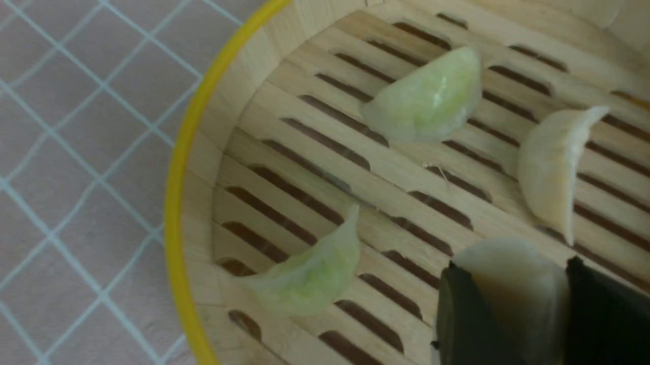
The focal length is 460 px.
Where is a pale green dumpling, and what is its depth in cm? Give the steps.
Pixel: (425, 105)
Opposite edges: (381, 133), (481, 75)
Size in pixels = sqrt((481 - 381)^2 + (133 - 75)^2) = 116 px
Real size: about 4.9 cm
Distance = focal length * real size / size in pixels = 460 * 4.9 / 116 = 19.4 cm
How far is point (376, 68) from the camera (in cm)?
20.8
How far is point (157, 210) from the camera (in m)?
0.234
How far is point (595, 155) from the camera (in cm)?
18.4
